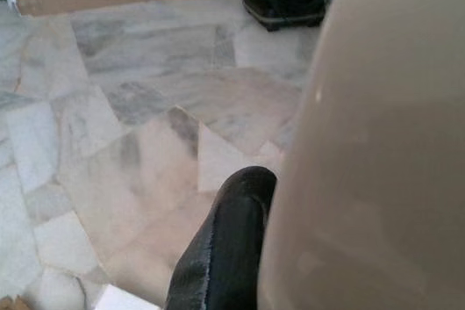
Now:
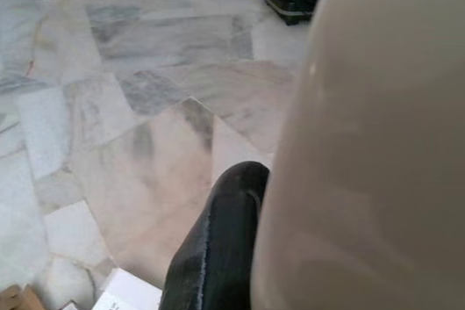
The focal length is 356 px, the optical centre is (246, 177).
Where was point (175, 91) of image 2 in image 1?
[161, 101]
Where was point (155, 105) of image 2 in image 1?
[141, 115]
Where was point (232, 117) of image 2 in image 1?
[216, 123]
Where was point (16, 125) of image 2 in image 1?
[5, 140]
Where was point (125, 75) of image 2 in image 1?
[111, 87]
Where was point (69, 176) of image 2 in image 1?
[58, 188]
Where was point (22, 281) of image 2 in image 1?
[13, 292]
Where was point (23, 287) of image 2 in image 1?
[14, 298]
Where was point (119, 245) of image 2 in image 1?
[109, 253]
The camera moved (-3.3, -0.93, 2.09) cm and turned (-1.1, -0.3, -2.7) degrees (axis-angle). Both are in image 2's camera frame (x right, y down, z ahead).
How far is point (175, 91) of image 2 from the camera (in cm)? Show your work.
In image 1: (161, 101)
Lens distortion: small
With the camera's turn undone = (161, 101) rotated by (1.1, 0.3, 2.7) degrees = (166, 90)
Parallax in x = 166 - 175 = -9 px, too small to triangulate
Depth by eye ~ 106.6 cm
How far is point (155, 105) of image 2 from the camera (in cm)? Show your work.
In image 1: (141, 115)
Lens distortion: small
With the camera's turn undone = (141, 115) rotated by (1.1, 0.3, 2.7) degrees = (146, 103)
Parallax in x = 146 - 155 = -9 px, too small to triangulate
Depth by eye ~ 103.1 cm
